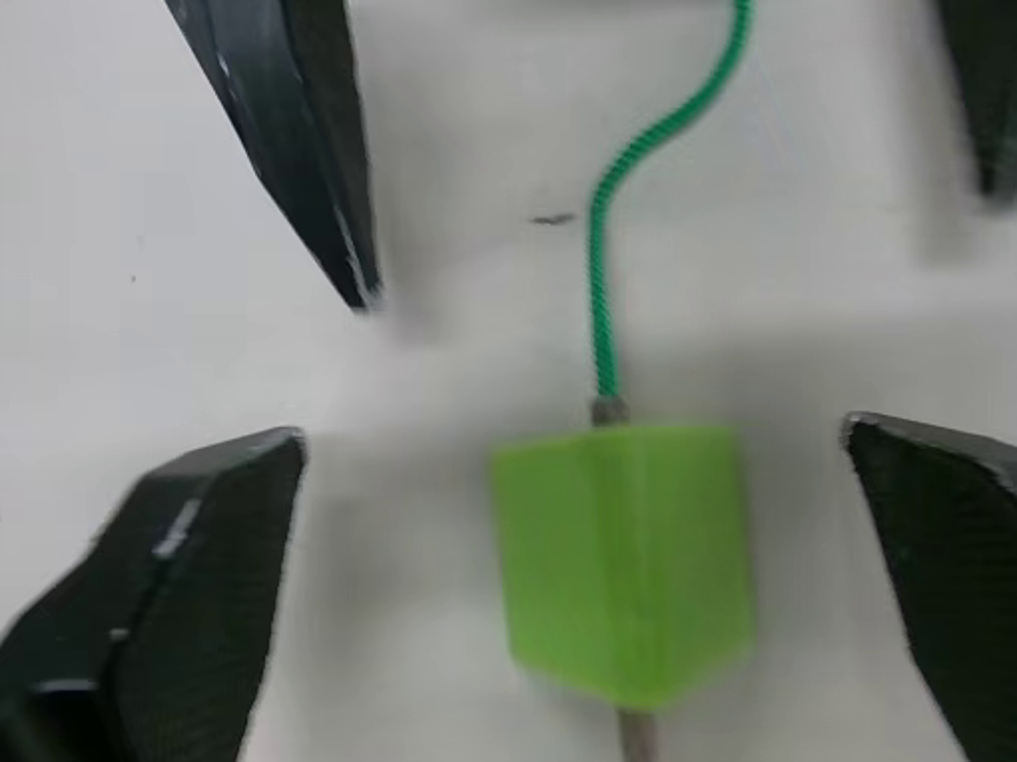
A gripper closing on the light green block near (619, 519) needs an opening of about 30 mm.
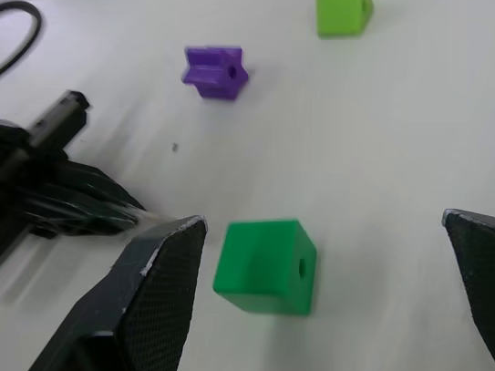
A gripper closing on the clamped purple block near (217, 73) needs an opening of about 41 mm.
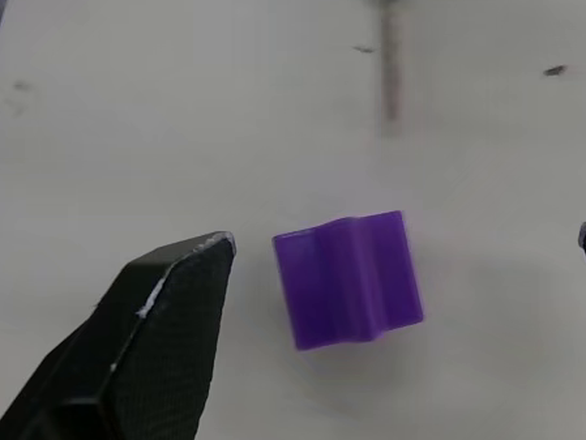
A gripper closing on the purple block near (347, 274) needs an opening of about 30 mm.
